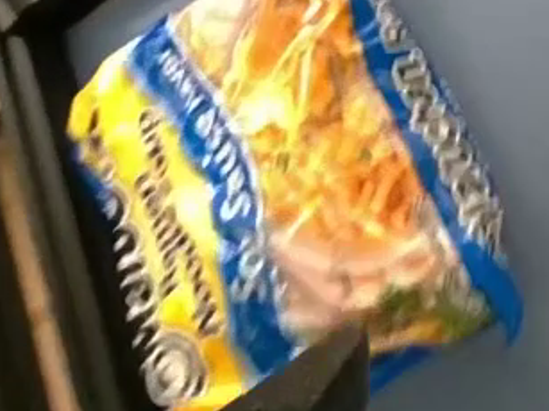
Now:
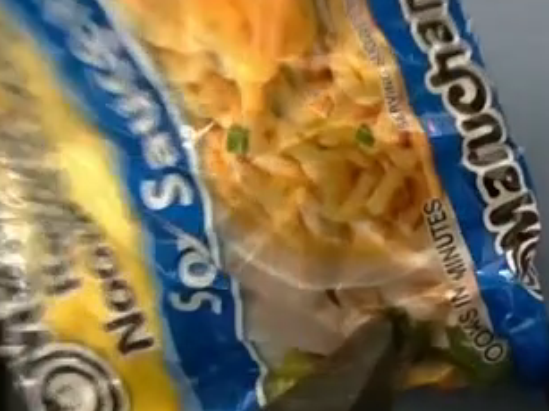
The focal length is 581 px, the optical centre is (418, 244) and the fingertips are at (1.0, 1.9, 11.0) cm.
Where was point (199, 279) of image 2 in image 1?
[251, 269]
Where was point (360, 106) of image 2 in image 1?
[362, 136]
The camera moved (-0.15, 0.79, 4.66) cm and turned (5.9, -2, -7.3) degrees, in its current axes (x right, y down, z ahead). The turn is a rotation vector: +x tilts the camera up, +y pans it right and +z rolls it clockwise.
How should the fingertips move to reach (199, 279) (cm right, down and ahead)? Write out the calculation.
Match in image 1: (251, 269)
Lens distortion: small
With the camera's turn undone = (251, 269) rotated by (-5.9, 2, 7.3) degrees = (266, 309)
Shift in x = 266 - 199 = 67 px
Pixels from centre = 266 - 418 = -152 px
Depth = (focal length · move right - pixels from centre · move ahead) / shift = (581 · (-0.15) - (-152) · 4.66) / 67 = (-87.15 - (-708.32)) / 67 = 621.17 / 67 = 9.3 cm
Right of the camera = (x - centre x) · depth / focal length = (199 - 418) · 9.3 / 581 = -3.5 cm
Down from the camera = (y - centre y) · depth / focal length = (279 - 244) · 9.3 / 581 = 0.6 cm
From the fingertips = (right, down, depth) - fingertips = (-3.5, 0.6, 9.3) - (1.0, 1.9, 11.0) = (-4.5, -1.3, -1.7) cm
Between the fingers? no
